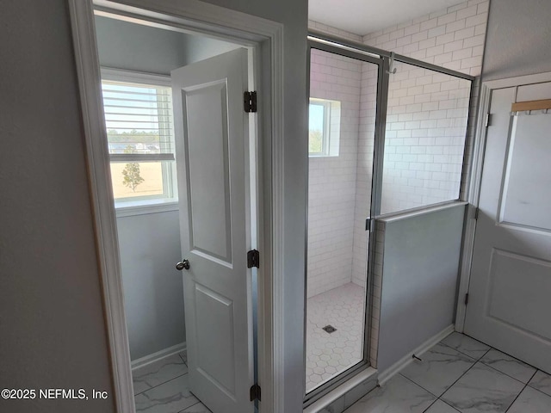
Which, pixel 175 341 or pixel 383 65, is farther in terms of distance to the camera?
pixel 175 341

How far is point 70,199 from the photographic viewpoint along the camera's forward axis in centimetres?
87

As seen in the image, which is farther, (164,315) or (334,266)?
(334,266)

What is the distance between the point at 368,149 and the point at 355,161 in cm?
51

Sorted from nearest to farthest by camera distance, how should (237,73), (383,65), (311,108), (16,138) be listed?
(16,138) → (237,73) → (383,65) → (311,108)

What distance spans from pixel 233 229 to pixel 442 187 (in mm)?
2096

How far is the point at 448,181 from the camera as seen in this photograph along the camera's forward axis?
266cm

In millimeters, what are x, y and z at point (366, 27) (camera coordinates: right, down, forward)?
(906, -1782, 3051)

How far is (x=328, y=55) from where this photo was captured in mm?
2943

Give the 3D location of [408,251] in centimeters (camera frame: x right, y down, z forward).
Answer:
(92, 31, 211)

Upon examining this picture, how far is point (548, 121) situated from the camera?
2035mm

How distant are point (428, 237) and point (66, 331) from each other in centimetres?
219

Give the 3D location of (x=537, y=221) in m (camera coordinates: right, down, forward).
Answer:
(1.84, 0.11, 2.15)

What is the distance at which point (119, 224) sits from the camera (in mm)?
2016

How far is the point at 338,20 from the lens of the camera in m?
2.82

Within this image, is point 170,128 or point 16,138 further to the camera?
point 170,128

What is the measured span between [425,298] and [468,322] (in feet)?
2.12

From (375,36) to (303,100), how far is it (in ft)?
7.89

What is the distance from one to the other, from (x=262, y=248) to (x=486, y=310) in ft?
7.15

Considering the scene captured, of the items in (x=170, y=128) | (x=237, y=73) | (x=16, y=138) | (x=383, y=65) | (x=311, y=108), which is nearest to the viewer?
(x=16, y=138)

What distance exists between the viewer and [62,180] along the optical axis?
2.80 ft

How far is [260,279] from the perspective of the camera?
1472 mm

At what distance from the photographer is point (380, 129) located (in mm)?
1874
